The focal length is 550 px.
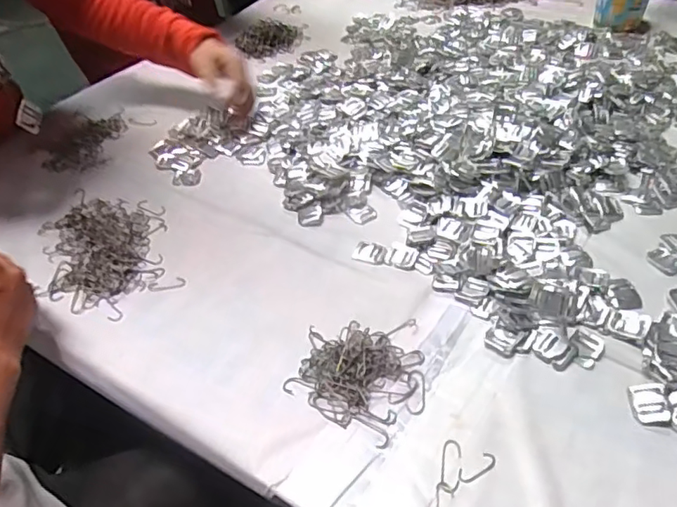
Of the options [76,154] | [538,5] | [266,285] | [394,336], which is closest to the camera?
[394,336]

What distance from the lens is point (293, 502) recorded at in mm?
435

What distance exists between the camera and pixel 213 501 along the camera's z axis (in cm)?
55.4

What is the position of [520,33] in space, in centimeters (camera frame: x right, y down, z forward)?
(34.2, -41.3, 100.6)

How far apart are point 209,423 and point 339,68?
0.711m

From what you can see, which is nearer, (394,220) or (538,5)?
(394,220)

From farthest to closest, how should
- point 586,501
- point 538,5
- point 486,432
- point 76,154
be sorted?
point 538,5, point 76,154, point 486,432, point 586,501

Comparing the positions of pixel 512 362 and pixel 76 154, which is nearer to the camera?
pixel 512 362

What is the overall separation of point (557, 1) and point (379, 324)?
37.45 inches

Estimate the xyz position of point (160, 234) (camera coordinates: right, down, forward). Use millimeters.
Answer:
(-219, -23, 691)

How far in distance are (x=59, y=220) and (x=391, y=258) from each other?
17.15 inches

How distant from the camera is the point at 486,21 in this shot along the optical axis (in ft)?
3.547

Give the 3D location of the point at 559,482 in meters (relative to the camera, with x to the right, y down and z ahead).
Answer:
(0.173, 0.179, 0.418)

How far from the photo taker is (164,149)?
835mm

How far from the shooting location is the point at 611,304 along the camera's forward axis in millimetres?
536

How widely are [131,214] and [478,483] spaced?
0.530 meters

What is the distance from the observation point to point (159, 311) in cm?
59.6

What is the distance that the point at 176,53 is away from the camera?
85.5cm

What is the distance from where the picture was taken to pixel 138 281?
0.630 metres

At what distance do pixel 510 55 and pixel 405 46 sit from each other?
0.186m

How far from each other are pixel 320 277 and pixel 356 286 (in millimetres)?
42

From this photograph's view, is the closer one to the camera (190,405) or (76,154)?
(190,405)

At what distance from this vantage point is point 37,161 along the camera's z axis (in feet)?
2.791
